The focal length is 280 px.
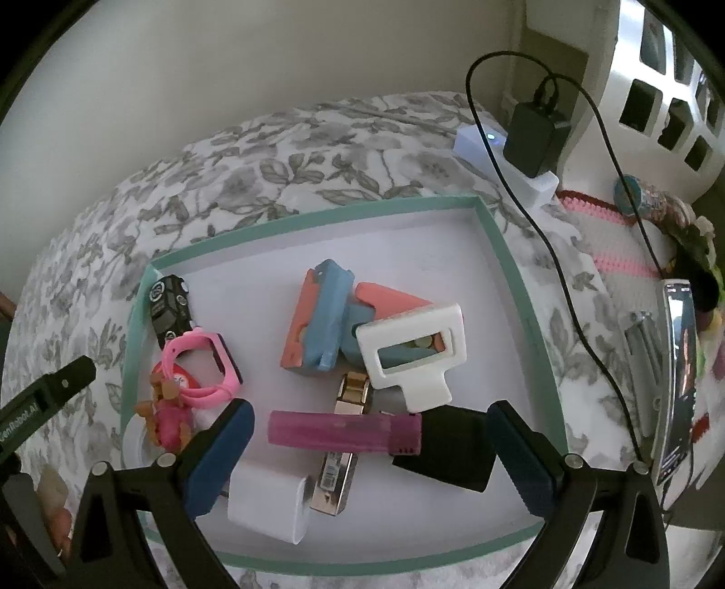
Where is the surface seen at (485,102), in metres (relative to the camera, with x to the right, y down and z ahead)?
(0.217, -0.398, 0.364)

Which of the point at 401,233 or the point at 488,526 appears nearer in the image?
the point at 488,526

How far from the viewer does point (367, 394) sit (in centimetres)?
14.2

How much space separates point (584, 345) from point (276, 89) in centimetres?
52.7

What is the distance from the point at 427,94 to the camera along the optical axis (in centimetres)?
33.0

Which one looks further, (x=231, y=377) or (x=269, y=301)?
(x=269, y=301)

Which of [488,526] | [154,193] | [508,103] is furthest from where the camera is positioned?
[508,103]

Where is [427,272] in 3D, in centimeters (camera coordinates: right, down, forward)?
(4.2, -3.3, 19.3)

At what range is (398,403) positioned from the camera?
15.8 centimetres

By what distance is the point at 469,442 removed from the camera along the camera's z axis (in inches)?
4.73

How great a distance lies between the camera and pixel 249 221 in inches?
9.20

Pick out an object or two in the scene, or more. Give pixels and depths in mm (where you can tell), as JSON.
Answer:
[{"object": "white charger", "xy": [269, 503], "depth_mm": 115}, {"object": "pink-edged mat", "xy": [612, 236]}, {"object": "black adapter", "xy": [532, 129], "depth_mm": 158}, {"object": "phone", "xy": [677, 376]}, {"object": "pink lighter", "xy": [345, 431], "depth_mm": 124}, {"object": "white power strip", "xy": [505, 167], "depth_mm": 207}]

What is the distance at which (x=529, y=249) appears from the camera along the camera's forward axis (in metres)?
0.197

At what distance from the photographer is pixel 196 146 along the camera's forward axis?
1.084 feet

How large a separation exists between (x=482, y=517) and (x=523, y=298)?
137 millimetres

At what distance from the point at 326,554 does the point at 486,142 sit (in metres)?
0.323

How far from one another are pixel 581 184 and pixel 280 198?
33.4 centimetres

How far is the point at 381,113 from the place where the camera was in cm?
30.2
